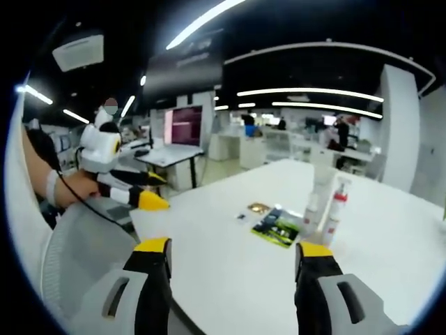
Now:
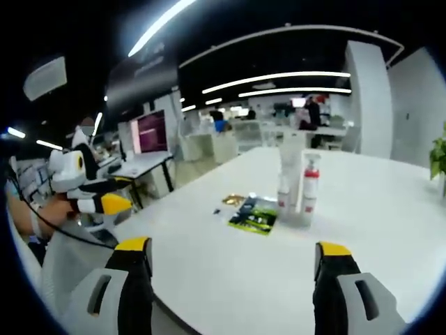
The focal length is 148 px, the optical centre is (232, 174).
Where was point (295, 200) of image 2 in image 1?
[319, 219]
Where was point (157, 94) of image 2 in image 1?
[198, 89]
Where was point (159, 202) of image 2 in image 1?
[182, 196]
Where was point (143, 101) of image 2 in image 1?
[182, 93]
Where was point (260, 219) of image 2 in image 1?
[282, 232]
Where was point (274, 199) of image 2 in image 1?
[299, 214]
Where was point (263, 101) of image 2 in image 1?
[295, 113]
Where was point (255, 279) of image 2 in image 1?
[269, 289]
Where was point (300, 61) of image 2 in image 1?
[336, 78]
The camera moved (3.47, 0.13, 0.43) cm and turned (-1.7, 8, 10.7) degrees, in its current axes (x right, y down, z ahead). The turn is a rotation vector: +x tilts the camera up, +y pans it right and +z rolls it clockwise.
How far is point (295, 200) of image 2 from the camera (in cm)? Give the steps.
Match in image 1: (319, 219)
Lens distortion: too large to triangulate
Depth by eye ≈ 34.0 cm
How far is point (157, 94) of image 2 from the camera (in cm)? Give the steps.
Match in image 1: (198, 89)
Lens distortion: too large to triangulate
Depth by eye ≈ 53.6 cm
